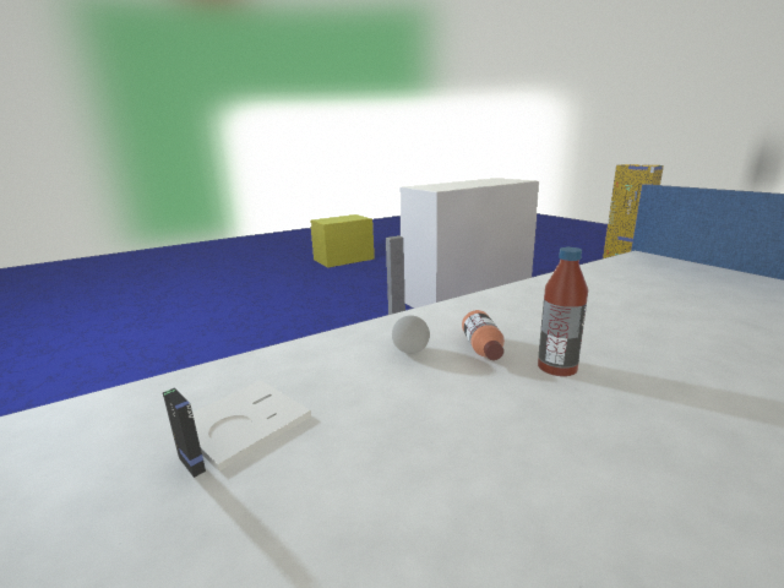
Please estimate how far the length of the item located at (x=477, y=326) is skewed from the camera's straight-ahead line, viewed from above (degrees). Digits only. 4
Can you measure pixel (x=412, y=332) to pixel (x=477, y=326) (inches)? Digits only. 4.4
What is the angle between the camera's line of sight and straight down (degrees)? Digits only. 70
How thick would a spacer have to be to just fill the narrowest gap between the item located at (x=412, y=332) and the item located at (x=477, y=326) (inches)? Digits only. 2.6
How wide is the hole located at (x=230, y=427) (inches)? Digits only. 2.1
